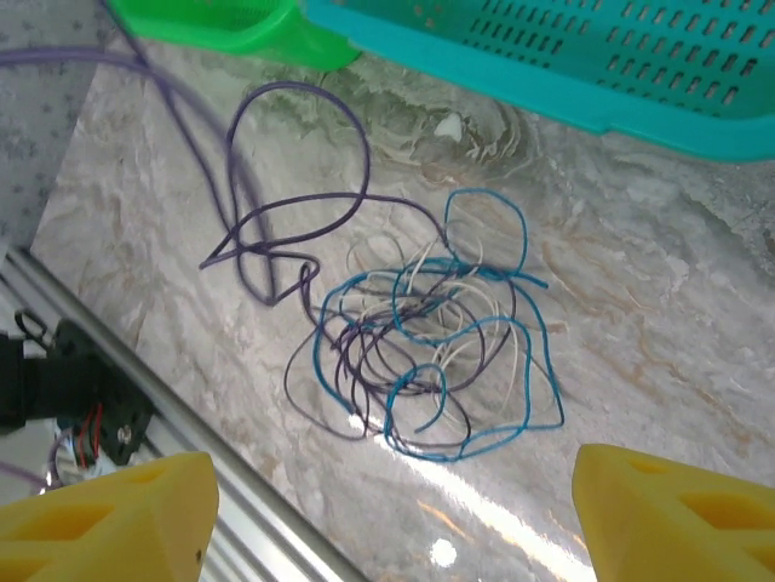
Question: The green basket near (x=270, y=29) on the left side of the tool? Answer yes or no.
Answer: Yes

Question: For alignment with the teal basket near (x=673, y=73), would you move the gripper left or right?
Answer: Right for the teal basket near (x=673, y=73).

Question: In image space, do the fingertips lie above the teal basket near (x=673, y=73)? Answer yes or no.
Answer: No.

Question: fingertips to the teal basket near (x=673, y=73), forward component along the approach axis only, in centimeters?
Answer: Roughly 20.6 centimeters ahead of the tips.

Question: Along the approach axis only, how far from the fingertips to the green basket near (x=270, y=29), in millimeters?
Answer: Looks like 253 millimeters.

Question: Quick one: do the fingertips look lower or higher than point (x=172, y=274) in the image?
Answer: The fingertips are lower in the image.

